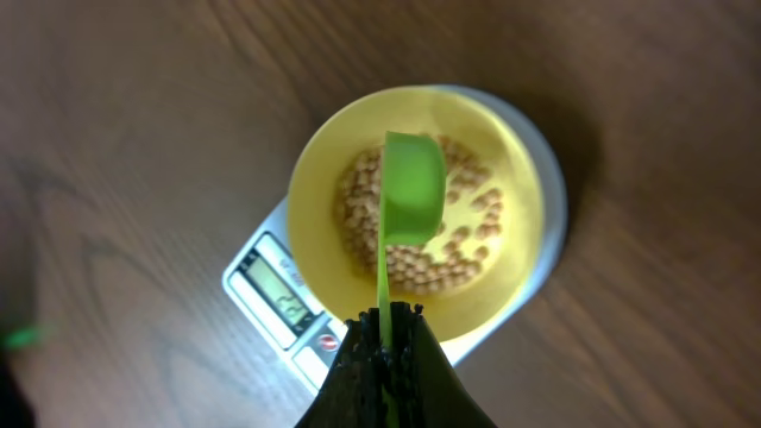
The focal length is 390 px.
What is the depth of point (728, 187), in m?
0.215
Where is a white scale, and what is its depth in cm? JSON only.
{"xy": [263, 283], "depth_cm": 27.1}
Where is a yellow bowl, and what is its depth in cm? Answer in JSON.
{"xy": [413, 108], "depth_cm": 19.1}
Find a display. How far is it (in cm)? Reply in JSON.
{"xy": [291, 309], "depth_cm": 26.5}
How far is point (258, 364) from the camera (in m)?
0.292
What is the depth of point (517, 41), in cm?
24.4
